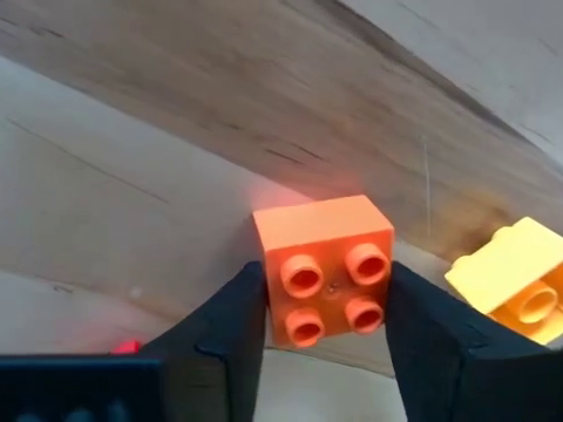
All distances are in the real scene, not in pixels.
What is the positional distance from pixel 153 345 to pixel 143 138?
48 mm

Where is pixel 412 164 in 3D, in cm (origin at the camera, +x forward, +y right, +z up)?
(10.6, 3.7, 1.3)

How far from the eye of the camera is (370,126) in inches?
3.87

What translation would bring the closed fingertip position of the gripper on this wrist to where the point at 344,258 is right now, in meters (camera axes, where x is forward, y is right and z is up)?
(-0.018, 0.003, 0.007)

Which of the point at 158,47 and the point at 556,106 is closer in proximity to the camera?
the point at 158,47

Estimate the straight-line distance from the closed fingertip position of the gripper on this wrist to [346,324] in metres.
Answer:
0.016

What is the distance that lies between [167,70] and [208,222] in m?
0.038

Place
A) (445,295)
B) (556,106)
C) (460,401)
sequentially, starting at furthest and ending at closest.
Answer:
1. (556,106)
2. (445,295)
3. (460,401)

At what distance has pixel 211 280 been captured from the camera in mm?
109

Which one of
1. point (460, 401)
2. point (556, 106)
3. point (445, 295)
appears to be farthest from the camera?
point (556, 106)

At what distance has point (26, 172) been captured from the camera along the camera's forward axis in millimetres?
86

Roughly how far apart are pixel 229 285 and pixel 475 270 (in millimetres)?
78

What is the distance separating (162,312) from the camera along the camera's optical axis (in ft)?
0.362

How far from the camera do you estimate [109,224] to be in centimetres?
9.5

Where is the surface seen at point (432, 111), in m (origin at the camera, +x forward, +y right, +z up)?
(0.100, 0.040, 0.026)

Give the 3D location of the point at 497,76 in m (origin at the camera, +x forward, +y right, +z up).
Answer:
(0.100, 0.058, 0.036)

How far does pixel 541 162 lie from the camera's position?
0.116 m

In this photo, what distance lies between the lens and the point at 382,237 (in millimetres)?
91

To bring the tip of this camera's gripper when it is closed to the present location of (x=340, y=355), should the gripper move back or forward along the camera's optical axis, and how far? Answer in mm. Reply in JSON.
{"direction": "forward", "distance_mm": 27}

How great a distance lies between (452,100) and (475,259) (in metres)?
0.051

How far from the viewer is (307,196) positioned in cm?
10.4

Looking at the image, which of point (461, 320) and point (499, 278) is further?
point (499, 278)

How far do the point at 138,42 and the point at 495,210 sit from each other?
11.2 cm

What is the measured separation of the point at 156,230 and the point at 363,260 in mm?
53

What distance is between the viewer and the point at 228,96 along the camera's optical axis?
8.8 centimetres

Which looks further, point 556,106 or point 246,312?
point 556,106

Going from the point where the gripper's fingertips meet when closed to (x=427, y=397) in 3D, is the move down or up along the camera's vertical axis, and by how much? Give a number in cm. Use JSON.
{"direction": "down", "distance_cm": 1.7}
